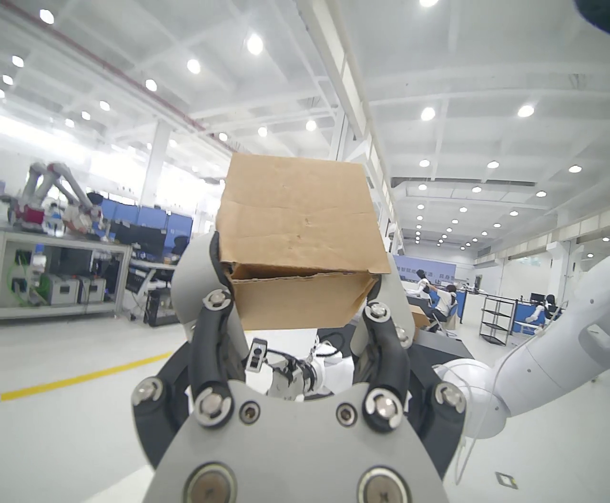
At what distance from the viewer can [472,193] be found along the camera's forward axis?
701.3cm

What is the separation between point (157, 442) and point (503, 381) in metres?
0.488

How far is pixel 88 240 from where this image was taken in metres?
2.452

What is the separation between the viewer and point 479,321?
5915mm

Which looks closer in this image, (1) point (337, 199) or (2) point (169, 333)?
(1) point (337, 199)

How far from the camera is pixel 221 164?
24.361ft

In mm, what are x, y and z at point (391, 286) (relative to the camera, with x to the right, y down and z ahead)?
(42, 14, 101)

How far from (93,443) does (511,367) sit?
1834 millimetres

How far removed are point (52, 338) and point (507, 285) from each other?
31.718 ft

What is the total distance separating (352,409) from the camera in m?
0.063

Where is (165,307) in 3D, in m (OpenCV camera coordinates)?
(-1.688, 0.671, 2.857)

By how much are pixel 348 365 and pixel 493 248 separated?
30.945 ft

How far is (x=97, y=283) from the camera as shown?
254.9cm

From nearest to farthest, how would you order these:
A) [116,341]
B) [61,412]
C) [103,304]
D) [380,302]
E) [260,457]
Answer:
[260,457], [380,302], [61,412], [116,341], [103,304]

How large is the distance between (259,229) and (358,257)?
4.8 cm

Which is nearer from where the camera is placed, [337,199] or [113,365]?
[337,199]

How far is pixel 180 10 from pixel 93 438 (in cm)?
592.4

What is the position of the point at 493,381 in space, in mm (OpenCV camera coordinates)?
(326, 211, 355)

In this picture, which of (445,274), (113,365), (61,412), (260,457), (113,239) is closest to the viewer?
(260,457)

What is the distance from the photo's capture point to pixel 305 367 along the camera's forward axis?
1.522 ft

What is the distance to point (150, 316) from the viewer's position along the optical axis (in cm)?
273.3

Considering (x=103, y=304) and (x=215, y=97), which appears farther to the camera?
(x=215, y=97)

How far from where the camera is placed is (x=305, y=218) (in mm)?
114
